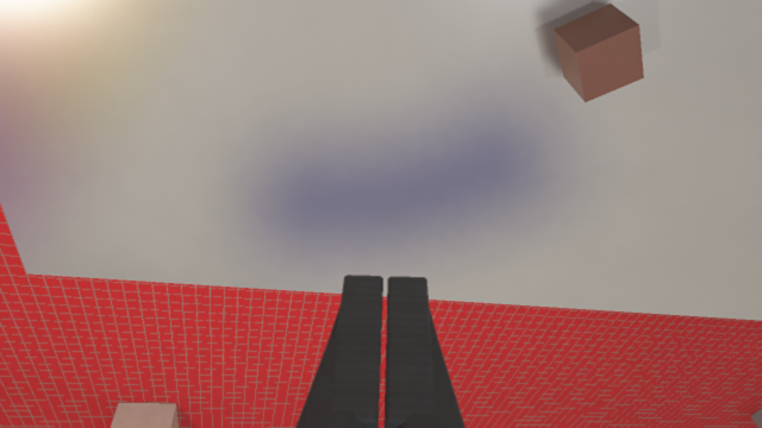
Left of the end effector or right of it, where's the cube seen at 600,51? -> Right
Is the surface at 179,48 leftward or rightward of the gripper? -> Left
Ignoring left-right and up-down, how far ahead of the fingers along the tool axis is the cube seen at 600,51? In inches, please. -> 6.4 in
